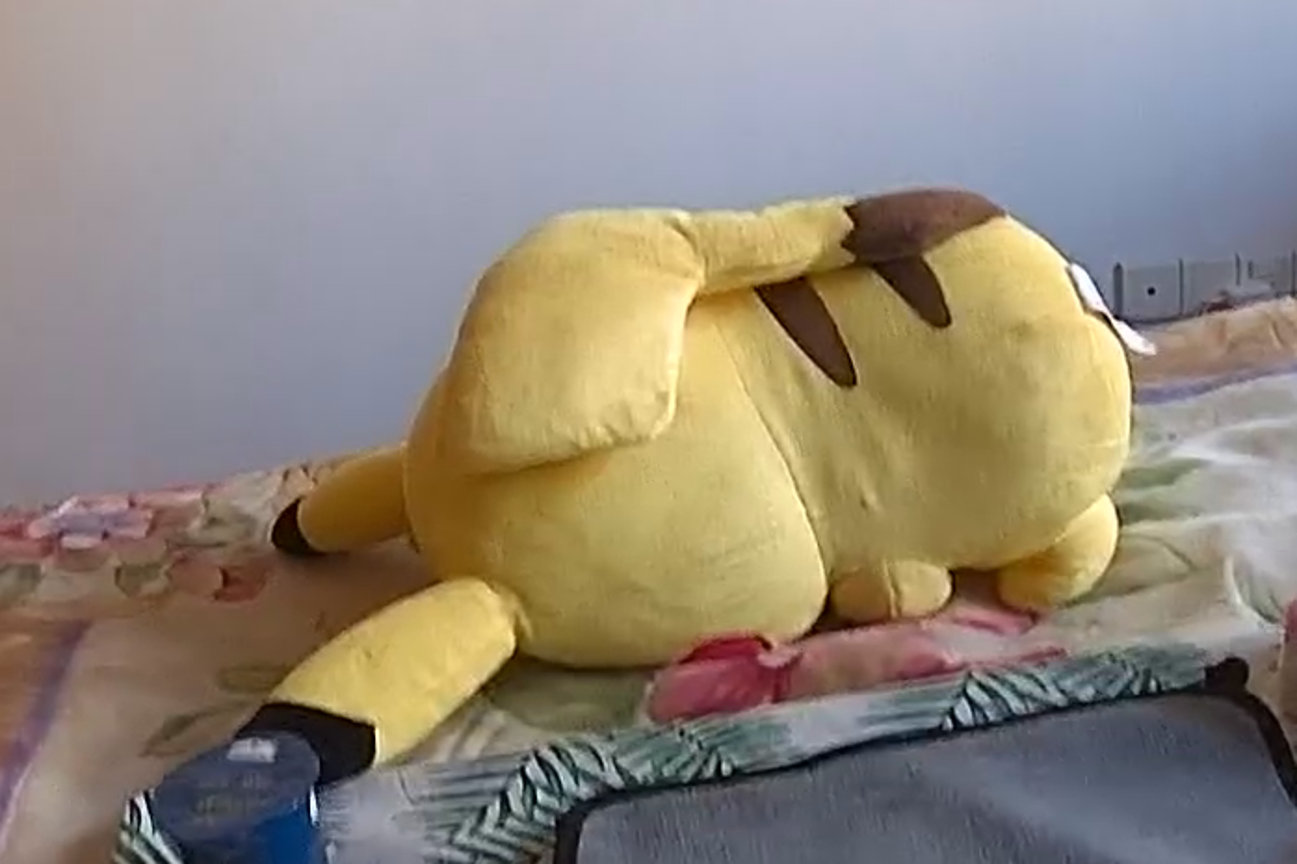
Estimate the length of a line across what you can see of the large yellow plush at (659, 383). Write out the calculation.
True size ≈ 21.9 cm
Edge pixels: (620, 212), (717, 634)
Size in pixels = √((717 - 620)² + (634 - 212)²) = 433 px
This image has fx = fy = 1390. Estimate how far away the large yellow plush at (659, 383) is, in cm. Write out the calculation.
Distance = focal length × true size / size in pixels = 1390 × 21.9 / 433 = 70.3 cm
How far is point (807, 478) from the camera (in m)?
0.698
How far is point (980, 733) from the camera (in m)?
0.583
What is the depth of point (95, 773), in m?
0.634
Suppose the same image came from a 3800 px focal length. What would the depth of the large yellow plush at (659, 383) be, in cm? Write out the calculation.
Distance = focal length × true size / size in pixels = 3800 × 21.9 / 433 = 192.2 cm
